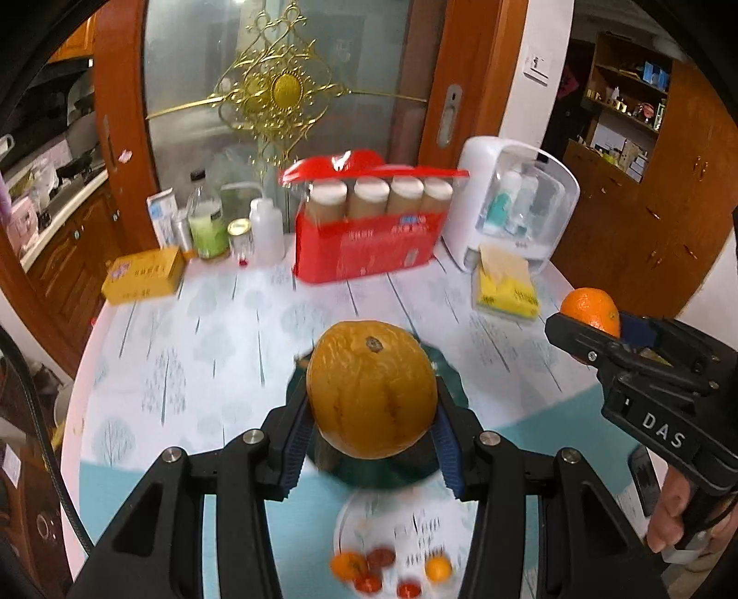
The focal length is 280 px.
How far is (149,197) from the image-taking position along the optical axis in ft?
1.461

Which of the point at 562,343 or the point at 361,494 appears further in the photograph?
the point at 361,494

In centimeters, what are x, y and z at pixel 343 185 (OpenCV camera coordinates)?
(-3.5, -18.8, 39.0)

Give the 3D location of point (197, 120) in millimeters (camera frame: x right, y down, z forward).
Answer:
(-343, -388, 398)

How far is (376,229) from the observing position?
449 millimetres

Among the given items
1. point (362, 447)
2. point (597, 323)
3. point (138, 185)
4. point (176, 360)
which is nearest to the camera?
point (362, 447)

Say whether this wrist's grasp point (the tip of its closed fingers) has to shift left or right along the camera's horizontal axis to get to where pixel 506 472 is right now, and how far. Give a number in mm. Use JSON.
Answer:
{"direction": "right", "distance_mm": 37}

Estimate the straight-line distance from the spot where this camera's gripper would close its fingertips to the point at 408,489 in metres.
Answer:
0.255

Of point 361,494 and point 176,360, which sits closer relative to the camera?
point 361,494

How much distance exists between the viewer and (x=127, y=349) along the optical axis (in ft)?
1.194

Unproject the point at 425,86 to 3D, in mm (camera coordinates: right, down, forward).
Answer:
(126, -486, 459)

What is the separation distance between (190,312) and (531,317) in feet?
2.107

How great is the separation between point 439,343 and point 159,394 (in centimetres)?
45.6

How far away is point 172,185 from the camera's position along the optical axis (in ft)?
1.548

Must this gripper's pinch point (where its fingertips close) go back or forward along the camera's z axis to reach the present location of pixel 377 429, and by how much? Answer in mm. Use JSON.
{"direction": "back", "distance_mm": 45}

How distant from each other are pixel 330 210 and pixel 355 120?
0.287 m

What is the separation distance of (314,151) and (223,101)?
9.15 inches

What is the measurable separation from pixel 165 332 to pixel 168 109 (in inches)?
17.59

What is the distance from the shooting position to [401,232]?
476 millimetres

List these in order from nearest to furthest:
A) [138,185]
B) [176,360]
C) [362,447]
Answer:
[362,447] < [176,360] < [138,185]

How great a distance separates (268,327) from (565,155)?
7.805 ft

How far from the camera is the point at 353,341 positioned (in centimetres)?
9.9

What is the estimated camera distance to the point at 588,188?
1444 mm

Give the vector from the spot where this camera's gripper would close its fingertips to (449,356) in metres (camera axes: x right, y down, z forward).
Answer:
(0.134, 0.037, 0.312)

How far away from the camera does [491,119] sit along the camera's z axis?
1.631ft

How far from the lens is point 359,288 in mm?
526

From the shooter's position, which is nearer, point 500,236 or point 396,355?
point 396,355
